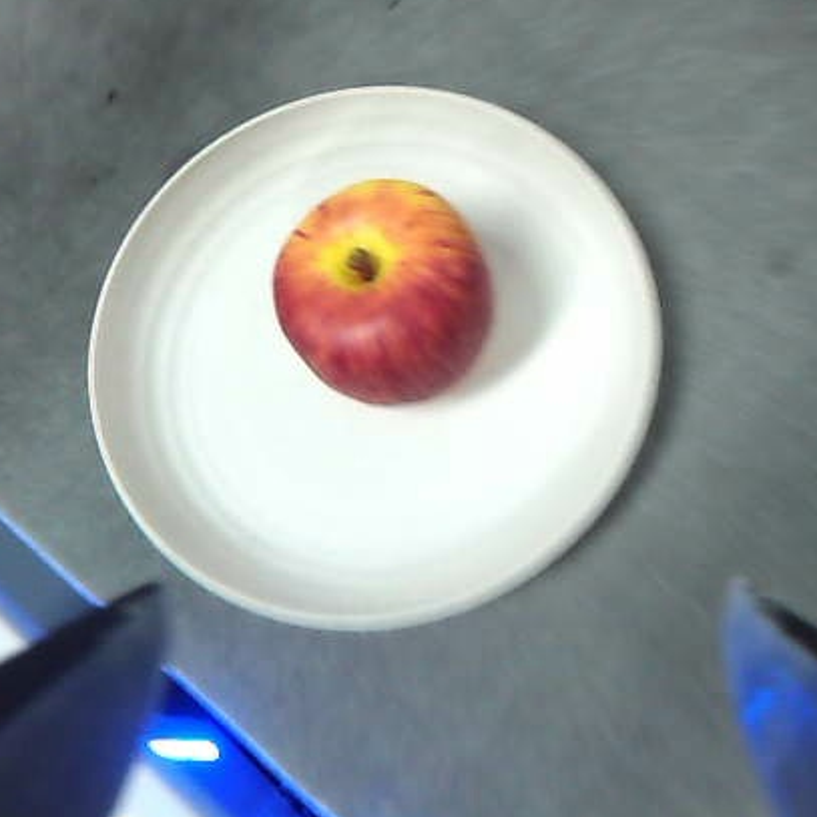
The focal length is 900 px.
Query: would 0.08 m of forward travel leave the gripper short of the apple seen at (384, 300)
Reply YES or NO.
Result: YES.
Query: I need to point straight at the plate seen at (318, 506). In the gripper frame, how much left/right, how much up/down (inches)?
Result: Left by 2.1 in and down by 2.9 in.
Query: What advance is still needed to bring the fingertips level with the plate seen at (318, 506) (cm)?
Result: ~18.5 cm.
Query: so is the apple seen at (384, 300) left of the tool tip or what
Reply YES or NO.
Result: YES.
